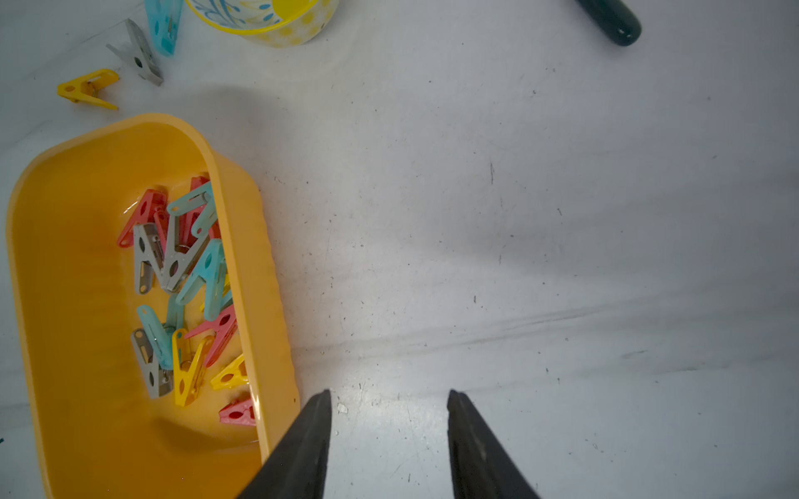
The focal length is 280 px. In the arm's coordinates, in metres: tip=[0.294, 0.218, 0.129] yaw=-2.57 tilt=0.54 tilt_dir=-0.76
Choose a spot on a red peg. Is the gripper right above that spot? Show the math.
Red peg: pixel (237, 413)
Spot straight below the gripper: (414, 332)
Error right in the image ~ -0.139 m
Error up in the image ~ -0.062 m
Image right, in the arm's axes = (cos(yaw), sin(yaw)) = (cos(-2.57), sin(-2.57)) = (-0.841, -0.541)
Image up, in the arm's axes = (-sin(yaw), cos(yaw)) = (0.541, -0.841)
Move = error right * image right + error up * image up = -0.139 * (-0.841, -0.541) + (-0.062) * (0.541, -0.841) = (0.083, 0.127) m
Goal = tip + move = (0.294, 0.218) + (0.083, 0.127) = (0.377, 0.345) m
Length of the move = sqrt(0.083**2 + 0.127**2) = 0.152 m
Lined up (within 0.02 m)? 0.152 >= 0.02, so no
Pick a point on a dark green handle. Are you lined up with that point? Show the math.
Dark green handle: pixel (625, 33)
Spot straight below the gripper: (414, 332)
Error right in the image ~ 0.138 m
Error up in the image ~ 0.187 m
Image right, in the arm's axes = (cos(yaw), sin(yaw)) = (cos(-2.57), sin(-2.57)) = (-0.841, -0.541)
Image up, in the arm's axes = (-sin(yaw), cos(yaw)) = (0.541, -0.841)
Move = error right * image right + error up * image up = 0.138 * (-0.841, -0.541) + 0.187 * (0.541, -0.841) = (-0.015, -0.232) m
Goal = tip + move = (0.294, 0.218) + (-0.015, -0.232) = (0.279, -0.014) m
Length of the move = sqrt((-0.015)**2 + (-0.232)**2) = 0.232 m
Lined up (within 0.02 m)? 0.232 >= 0.02, so no
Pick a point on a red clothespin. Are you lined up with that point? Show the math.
Red clothespin: pixel (223, 326)
Spot straight below the gripper: (414, 332)
Error right in the image ~ -0.148 m
Error up in the image ~ 0.001 m
Image right, in the arm's axes = (cos(yaw), sin(yaw)) = (cos(-2.57), sin(-2.57)) = (-0.841, -0.541)
Image up, in the arm's axes = (-sin(yaw), cos(yaw)) = (0.541, -0.841)
Move = error right * image right + error up * image up = -0.148 * (-0.841, -0.541) + 0.001 * (0.541, -0.841) = (0.125, 0.079) m
Goal = tip + move = (0.294, 0.218) + (0.125, 0.079) = (0.419, 0.297) m
Length of the move = sqrt(0.125**2 + 0.079**2) = 0.148 m
Lined up (within 0.02 m)? 0.148 >= 0.02, so no
